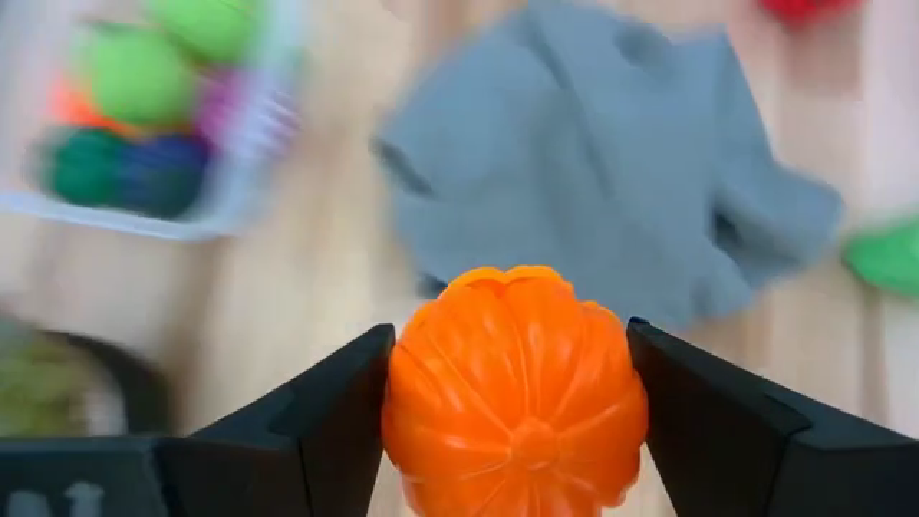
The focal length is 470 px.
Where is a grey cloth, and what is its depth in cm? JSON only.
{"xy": [603, 158], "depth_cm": 20.6}
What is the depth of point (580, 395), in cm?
7.7
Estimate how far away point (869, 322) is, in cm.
23.2
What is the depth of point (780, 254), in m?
0.230
